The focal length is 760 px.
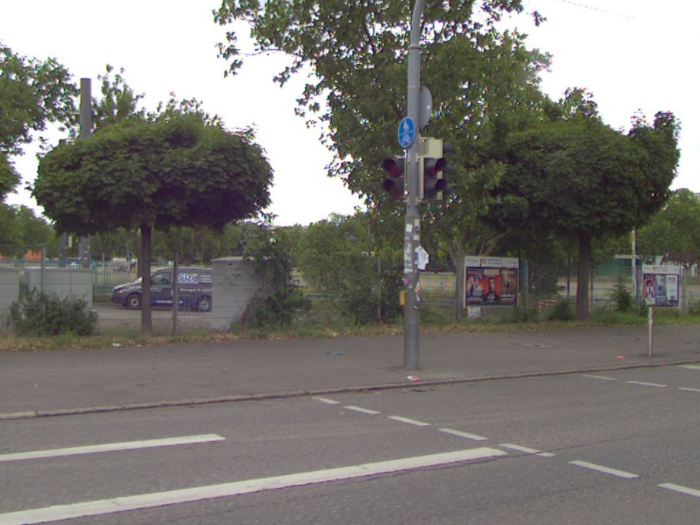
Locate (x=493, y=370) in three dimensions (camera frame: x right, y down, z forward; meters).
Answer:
(2.03, 1.51, 11.42)

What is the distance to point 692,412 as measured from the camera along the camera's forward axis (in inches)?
337

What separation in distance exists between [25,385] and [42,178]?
16.2ft

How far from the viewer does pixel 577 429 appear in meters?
7.40

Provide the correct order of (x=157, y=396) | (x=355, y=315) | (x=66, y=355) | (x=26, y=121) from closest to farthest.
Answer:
(x=157, y=396) → (x=66, y=355) → (x=355, y=315) → (x=26, y=121)

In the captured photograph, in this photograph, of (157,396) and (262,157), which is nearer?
(157,396)

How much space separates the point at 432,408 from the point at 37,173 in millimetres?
7522

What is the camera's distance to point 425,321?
54.3 ft

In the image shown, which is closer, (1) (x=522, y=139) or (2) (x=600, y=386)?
(2) (x=600, y=386)

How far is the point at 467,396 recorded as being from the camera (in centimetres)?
901

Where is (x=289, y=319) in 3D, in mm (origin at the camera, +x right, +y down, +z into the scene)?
(-1236, 1091, 15162)

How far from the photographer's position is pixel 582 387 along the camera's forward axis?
10.2m

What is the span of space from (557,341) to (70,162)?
374 inches

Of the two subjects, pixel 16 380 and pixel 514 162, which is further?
pixel 514 162

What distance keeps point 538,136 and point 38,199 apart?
12.1m

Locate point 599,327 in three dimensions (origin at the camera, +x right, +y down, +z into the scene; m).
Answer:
(5.45, 1.39, 17.78)

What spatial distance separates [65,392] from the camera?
25.4 ft

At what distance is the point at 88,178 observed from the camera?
11.8 m

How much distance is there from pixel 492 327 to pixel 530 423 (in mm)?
9016

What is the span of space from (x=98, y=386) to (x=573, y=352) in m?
8.57

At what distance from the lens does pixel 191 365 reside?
987 centimetres

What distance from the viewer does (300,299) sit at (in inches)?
614

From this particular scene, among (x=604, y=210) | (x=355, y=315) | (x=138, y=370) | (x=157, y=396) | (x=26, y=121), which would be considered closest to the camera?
(x=157, y=396)
